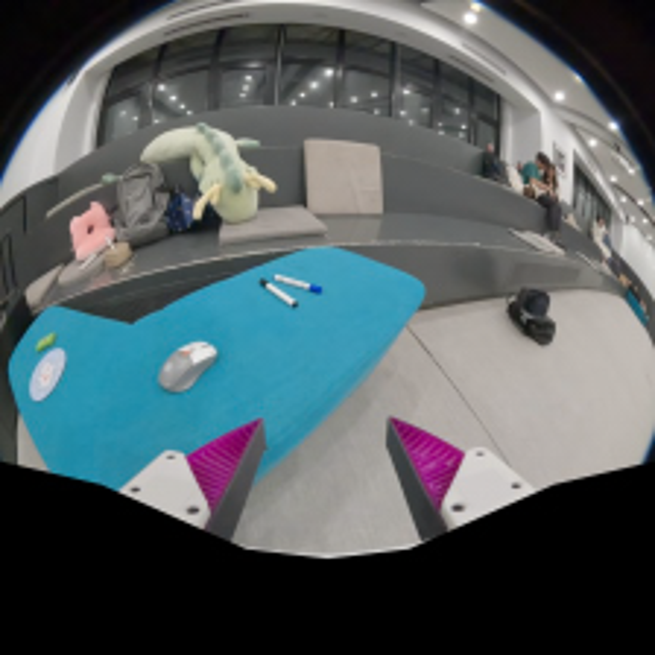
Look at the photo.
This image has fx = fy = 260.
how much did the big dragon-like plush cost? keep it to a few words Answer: can't tell from the photo
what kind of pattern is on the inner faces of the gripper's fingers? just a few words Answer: ridged parallel lines
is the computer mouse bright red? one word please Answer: no
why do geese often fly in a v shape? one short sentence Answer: it helps them save energy by riding the air pushed up by the bird ahead.
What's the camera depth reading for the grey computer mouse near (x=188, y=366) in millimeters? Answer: 384 mm
